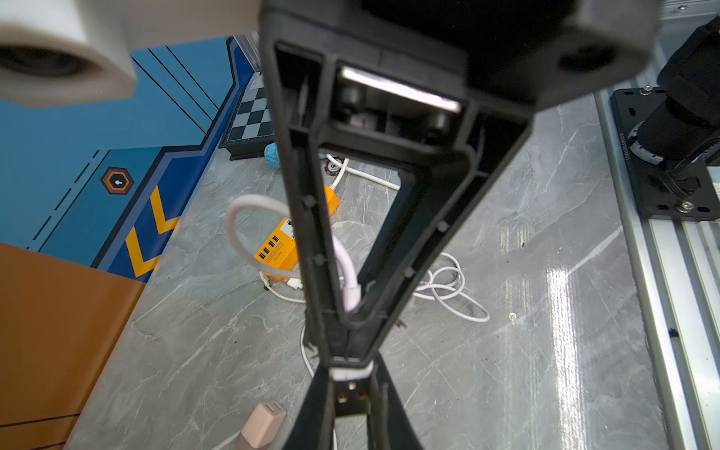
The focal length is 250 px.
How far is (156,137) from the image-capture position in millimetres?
477

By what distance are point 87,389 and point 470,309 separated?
61.5 centimetres

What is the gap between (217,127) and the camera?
608mm

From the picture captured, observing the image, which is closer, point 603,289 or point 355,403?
point 355,403

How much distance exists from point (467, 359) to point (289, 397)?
0.741 feet

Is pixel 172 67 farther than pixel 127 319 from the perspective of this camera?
Yes

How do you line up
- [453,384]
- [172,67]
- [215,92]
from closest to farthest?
[453,384] → [172,67] → [215,92]

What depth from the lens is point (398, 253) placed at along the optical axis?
0.248ft

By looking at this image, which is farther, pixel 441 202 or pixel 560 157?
pixel 560 157

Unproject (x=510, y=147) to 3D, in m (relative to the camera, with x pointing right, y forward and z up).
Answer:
(0.036, 0.061, 0.017)

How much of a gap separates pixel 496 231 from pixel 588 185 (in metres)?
0.135

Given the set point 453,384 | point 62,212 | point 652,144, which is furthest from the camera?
point 62,212

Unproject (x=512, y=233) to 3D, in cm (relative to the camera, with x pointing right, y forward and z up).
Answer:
(20.4, 34.7, -1.0)

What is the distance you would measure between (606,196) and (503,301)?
0.193m

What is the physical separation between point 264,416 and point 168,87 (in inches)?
22.57

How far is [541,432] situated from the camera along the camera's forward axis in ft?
0.860

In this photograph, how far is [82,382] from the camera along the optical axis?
400mm

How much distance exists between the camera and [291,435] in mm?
61

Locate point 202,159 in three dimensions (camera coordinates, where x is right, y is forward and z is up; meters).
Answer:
(-0.368, 0.576, 0.143)

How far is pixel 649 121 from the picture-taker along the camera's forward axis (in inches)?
13.25

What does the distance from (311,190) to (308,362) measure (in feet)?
1.090

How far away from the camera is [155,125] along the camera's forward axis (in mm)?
475

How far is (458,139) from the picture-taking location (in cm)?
5.8
